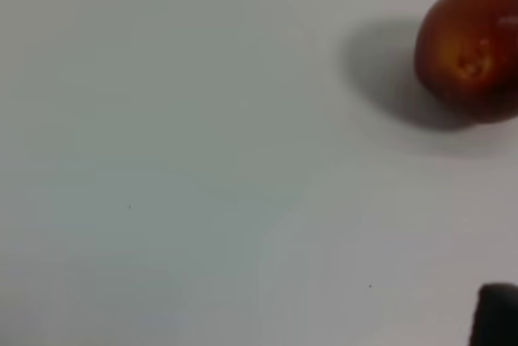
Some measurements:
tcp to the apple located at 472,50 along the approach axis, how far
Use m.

Still 0.243 m.

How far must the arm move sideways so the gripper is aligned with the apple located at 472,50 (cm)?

Maybe 15.2 cm right.

